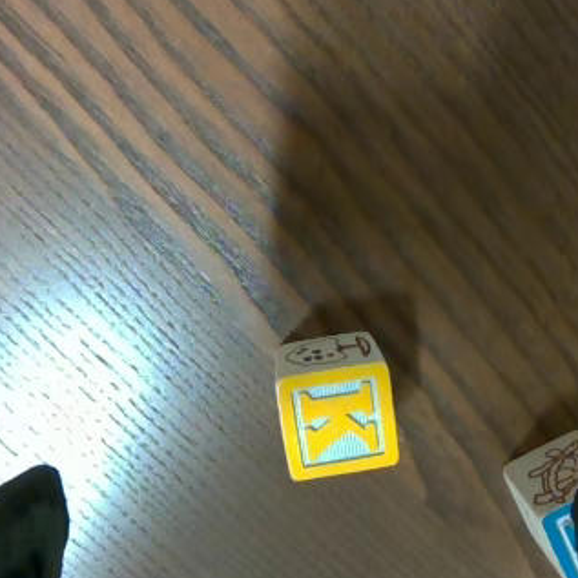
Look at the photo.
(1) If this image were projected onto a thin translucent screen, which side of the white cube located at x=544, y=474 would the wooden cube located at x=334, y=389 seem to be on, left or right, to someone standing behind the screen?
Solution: right
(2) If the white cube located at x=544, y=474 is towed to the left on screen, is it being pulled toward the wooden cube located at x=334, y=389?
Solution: yes
